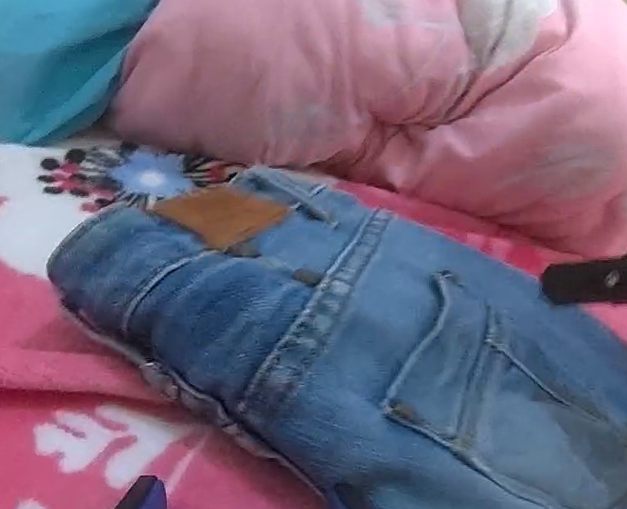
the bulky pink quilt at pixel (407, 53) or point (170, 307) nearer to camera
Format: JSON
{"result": "point (170, 307)"}
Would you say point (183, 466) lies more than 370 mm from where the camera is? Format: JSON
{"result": false}
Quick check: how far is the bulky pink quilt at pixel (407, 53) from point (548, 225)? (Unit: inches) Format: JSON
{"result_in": 6.1}
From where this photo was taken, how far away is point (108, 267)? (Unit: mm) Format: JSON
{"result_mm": 178}
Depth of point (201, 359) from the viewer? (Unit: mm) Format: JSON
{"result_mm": 168}
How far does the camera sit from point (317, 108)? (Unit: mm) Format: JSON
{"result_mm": 354}
